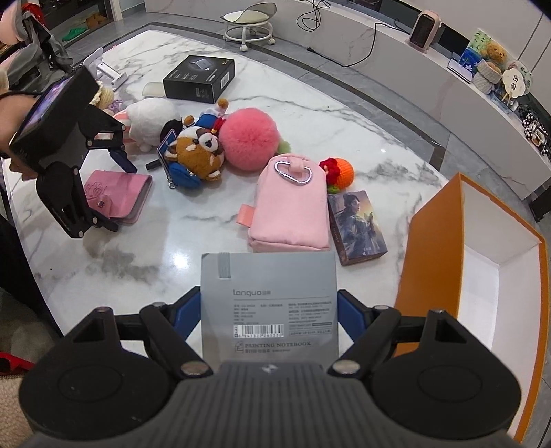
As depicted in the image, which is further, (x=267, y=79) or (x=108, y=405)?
(x=267, y=79)

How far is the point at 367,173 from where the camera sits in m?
0.371

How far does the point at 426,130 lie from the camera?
1170 millimetres

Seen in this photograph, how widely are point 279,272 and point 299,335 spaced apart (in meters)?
0.032

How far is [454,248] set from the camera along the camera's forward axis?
210 millimetres

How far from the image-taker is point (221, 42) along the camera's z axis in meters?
1.364

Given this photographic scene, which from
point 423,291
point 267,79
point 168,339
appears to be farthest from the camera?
point 267,79

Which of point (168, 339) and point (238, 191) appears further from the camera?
point (238, 191)

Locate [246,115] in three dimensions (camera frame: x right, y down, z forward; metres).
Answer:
(-0.036, -0.148, 0.312)

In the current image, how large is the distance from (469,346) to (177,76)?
474mm

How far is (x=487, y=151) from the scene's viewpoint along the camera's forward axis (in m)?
1.092

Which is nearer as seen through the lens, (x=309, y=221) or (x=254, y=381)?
(x=254, y=381)

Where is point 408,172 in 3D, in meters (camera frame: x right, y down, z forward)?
(0.227, -0.098, 0.389)

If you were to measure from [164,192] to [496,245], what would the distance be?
1.647ft

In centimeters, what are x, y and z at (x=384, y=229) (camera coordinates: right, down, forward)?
(14.8, -0.2, 32.9)

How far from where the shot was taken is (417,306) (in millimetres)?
238

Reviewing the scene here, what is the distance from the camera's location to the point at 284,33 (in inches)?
54.77

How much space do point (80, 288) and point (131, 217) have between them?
0.116 metres

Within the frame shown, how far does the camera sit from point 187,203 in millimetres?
322

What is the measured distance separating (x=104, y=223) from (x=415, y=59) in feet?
5.113

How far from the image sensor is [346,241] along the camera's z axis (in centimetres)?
28.6

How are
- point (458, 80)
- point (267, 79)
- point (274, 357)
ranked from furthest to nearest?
point (458, 80) → point (267, 79) → point (274, 357)

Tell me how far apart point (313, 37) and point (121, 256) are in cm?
169.5
